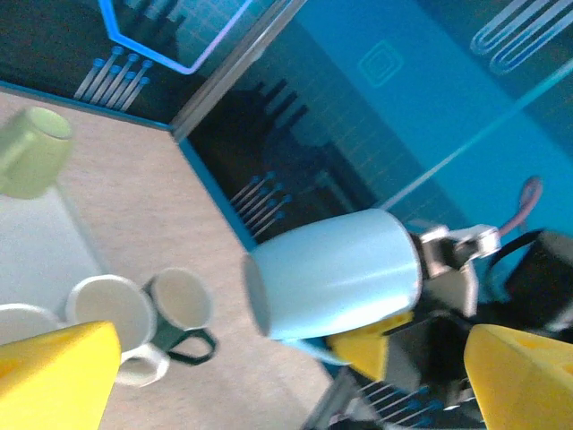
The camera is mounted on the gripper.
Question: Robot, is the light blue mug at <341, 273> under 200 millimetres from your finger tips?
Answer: Yes

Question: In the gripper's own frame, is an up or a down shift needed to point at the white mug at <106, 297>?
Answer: Down

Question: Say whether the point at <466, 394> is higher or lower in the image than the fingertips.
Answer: Lower

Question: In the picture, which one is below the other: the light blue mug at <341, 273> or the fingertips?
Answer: The fingertips

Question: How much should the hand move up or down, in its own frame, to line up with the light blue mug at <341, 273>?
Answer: 58 millimetres down

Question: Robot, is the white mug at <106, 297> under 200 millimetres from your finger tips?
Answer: No

